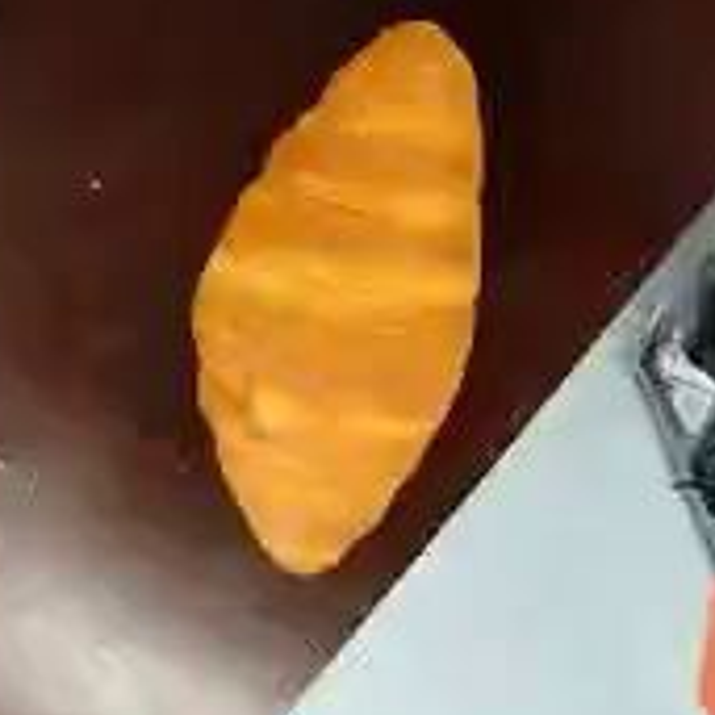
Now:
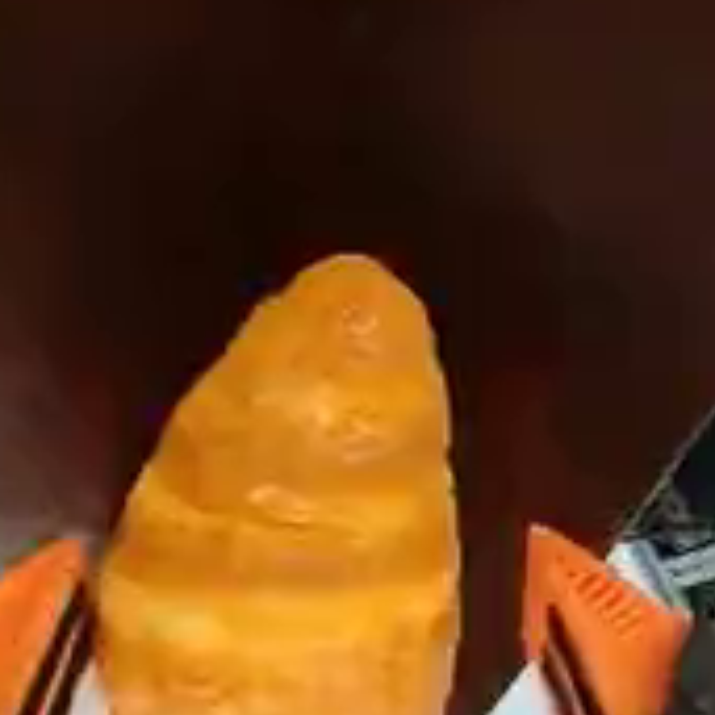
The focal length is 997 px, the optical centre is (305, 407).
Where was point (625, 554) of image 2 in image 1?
[679, 511]
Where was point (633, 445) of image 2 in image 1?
[638, 223]
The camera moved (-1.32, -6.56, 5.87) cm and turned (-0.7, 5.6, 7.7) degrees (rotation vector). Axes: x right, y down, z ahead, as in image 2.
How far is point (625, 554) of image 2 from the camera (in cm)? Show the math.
In image 1: (679, 511)
Lens distortion: small
Without the rotation = (679, 511) rotated by (0.7, -5.6, -7.7) degrees = (581, 453)
Parallax in y = 453 - 554 = -101 px
Pixels from centre = 453 - 407 = 46 px
Depth = (focal length * move down - pixels from centre * move ahead) / parallax = (997 * (-6.56) - 46 * 5.87) / (-101) = (-6540.32 - 270.02) / (-101) = -6810.34 / (-101) = 67.4 cm
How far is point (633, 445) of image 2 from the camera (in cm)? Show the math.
In image 1: (638, 223)
Lens distortion: small
Without the rotation = (638, 223) rotated by (0.7, -5.6, -7.7) degrees = (506, 180)
Parallax in y = 180 - 445 = -265 px
Pixels from centre = 180 - 407 = -227 px
Depth = (focal length * move down - pixels from centre * move ahead) / parallax = (997 * (-6.56) - (-227) * 5.87) / (-265) = (-6540.32 - (-1332.49)) / (-265) = -5207.83 / (-265) = 19.7 cm
